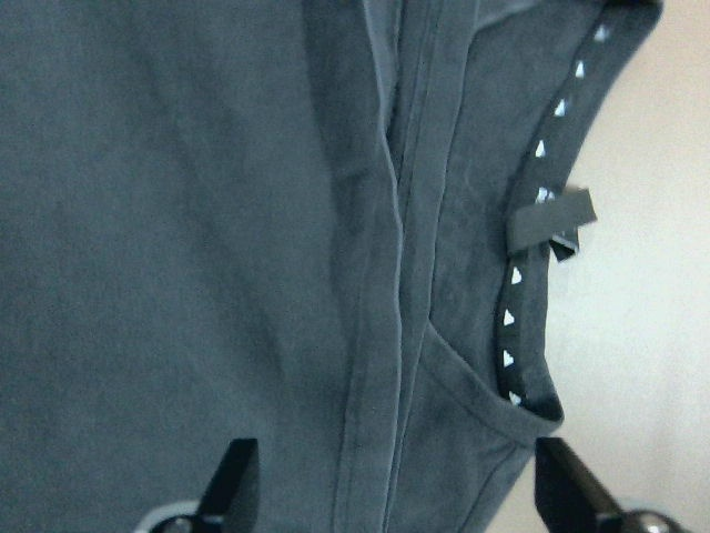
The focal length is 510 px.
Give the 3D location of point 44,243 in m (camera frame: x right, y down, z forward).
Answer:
(-0.118, -0.008, 0.194)

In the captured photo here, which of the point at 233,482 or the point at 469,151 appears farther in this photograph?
the point at 469,151

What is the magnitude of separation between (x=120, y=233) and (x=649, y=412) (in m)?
0.254

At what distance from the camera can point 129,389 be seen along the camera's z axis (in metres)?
0.197

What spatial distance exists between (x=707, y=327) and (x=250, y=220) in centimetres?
23.2

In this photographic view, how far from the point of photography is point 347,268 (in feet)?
0.685

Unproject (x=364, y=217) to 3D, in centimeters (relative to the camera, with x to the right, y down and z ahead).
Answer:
(0.4, -1.9, 20.7)

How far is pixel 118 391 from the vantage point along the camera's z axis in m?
0.197

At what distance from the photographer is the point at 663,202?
0.845 ft

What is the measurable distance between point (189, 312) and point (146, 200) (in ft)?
0.155

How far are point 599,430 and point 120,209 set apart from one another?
23.4 cm

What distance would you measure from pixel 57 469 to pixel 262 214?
123 mm

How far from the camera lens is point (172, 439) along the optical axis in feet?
0.651

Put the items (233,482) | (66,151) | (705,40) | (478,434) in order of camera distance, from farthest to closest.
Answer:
(705,40) > (478,434) > (66,151) > (233,482)

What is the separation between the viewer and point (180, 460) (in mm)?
198

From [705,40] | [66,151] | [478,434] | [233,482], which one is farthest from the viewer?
[705,40]

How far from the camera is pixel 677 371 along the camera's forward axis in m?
0.254

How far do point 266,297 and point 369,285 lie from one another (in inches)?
1.65

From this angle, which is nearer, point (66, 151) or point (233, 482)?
point (233, 482)

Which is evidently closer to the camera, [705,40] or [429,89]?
[429,89]

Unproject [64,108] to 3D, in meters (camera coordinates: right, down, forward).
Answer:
(-0.111, -0.059, 0.194)

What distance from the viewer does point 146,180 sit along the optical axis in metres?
0.201

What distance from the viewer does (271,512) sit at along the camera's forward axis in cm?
20.3
